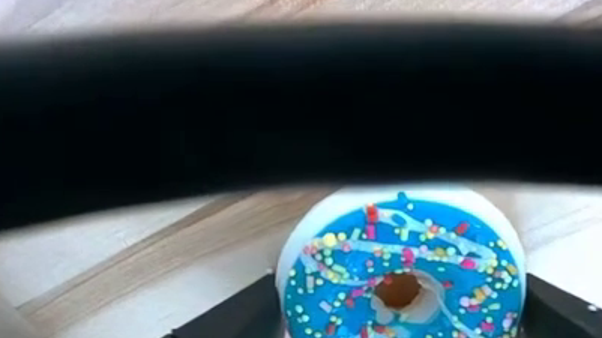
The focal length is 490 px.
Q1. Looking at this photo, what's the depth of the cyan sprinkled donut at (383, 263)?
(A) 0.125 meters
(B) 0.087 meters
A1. B

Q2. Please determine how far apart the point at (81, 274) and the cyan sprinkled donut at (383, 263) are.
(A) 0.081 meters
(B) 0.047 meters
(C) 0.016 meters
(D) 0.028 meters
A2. A

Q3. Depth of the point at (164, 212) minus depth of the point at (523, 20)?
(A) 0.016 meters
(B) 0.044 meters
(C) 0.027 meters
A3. C

